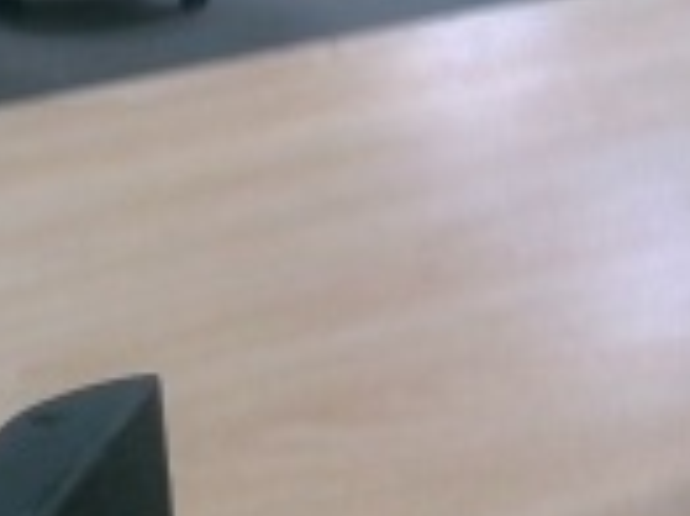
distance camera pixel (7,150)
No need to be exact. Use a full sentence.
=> Pixel (7,150) has a depth from the camera of 46 centimeters.
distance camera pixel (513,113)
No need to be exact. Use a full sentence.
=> Pixel (513,113) has a depth from the camera of 45 centimeters.
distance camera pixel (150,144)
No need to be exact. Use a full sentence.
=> Pixel (150,144) has a depth from the camera of 46 centimeters.
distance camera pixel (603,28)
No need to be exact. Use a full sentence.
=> Pixel (603,28) has a depth from the camera of 51 centimeters.
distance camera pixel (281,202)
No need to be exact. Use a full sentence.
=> Pixel (281,202) has a depth from the camera of 41 centimeters.
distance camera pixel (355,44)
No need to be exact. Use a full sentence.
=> Pixel (355,44) has a depth from the camera of 52 centimeters.
